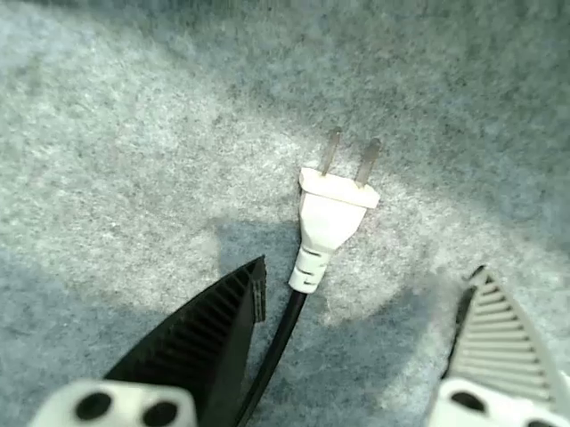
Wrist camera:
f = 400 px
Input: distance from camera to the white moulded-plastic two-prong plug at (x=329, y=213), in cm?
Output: Approximately 13.0 cm.
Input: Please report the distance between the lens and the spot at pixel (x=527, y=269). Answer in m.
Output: Roughly 0.148 m from the viewpoint.
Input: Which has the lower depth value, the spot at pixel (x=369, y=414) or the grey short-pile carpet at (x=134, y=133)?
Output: The grey short-pile carpet at (x=134, y=133), it seems.
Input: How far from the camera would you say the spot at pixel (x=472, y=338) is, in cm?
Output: Maybe 9.8 cm.
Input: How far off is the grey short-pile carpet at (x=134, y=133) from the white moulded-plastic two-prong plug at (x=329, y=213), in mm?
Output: Around 65 mm, point to point.
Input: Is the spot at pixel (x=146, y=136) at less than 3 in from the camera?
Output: No
